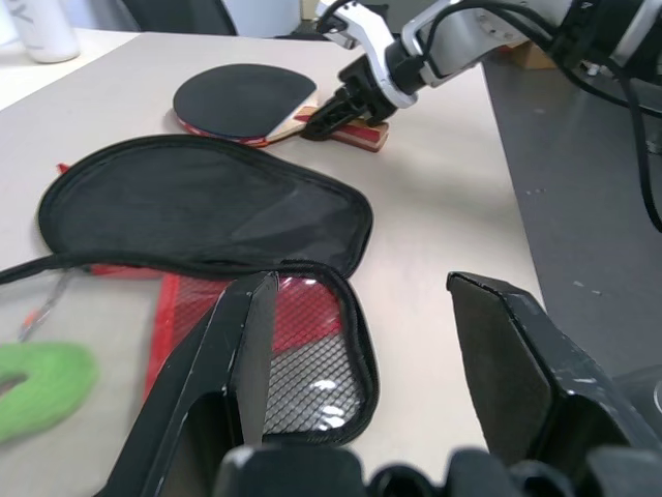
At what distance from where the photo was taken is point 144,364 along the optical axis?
0.240 metres

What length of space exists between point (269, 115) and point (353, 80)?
0.123 metres

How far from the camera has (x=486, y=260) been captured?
30.7cm

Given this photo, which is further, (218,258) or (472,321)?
(218,258)

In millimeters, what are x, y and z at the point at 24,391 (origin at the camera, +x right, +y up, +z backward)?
(-169, -79, -221)

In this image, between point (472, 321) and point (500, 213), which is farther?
point (500, 213)

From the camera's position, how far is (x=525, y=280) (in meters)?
0.291

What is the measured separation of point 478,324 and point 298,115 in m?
0.415

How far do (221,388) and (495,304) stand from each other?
5.2 cm

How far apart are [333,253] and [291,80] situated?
32.8 centimetres

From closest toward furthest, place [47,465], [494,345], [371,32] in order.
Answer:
[494,345] < [47,465] < [371,32]

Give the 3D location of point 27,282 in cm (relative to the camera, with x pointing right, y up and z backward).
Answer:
(-22.3, -2.5, -29.6)

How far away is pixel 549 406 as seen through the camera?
62mm

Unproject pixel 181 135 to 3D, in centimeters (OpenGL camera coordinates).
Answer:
(-16.1, 12.2, -43.7)

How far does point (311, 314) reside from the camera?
0.847 feet

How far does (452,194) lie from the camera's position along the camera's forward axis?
0.370 meters

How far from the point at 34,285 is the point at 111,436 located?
148mm

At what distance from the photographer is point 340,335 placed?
0.247 metres

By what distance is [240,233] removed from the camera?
1.030 feet

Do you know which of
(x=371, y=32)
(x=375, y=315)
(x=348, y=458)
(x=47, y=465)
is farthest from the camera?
(x=371, y=32)

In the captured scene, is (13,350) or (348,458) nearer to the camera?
(348,458)

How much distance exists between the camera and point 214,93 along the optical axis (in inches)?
20.16
